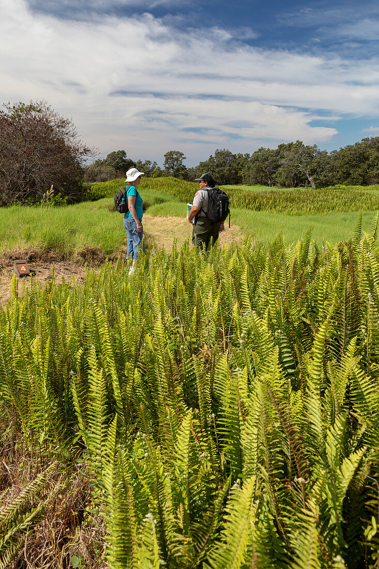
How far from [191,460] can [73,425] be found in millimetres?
833

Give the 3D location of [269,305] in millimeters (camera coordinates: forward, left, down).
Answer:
(1552, -376, 101)

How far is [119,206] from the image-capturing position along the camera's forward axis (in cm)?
673

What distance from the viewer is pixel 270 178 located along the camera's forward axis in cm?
7400

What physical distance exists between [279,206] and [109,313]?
17381mm

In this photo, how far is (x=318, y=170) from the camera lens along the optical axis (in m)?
57.9

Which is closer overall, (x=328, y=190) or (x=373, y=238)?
(x=373, y=238)

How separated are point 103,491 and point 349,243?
2.16 m

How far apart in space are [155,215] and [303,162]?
53.4m

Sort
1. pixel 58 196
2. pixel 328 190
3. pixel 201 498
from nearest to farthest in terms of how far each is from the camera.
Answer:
pixel 201 498 → pixel 58 196 → pixel 328 190

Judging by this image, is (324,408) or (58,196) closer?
(324,408)

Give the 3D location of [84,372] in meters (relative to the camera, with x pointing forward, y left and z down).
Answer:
(1.49, 0.48, 0.40)

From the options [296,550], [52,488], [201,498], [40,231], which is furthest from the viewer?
[40,231]

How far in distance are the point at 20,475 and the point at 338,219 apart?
47.2 feet

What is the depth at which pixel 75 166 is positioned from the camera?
64.2 ft

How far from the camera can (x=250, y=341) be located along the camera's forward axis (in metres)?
1.50

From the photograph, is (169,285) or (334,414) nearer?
(334,414)

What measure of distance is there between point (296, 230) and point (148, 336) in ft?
29.9

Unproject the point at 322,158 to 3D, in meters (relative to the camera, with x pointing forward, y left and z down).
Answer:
(59.22, -23.97, -22.71)

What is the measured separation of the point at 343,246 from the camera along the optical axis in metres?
2.41

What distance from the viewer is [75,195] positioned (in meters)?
18.7

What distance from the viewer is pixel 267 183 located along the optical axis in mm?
75250

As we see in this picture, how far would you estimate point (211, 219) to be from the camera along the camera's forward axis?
18.9 ft
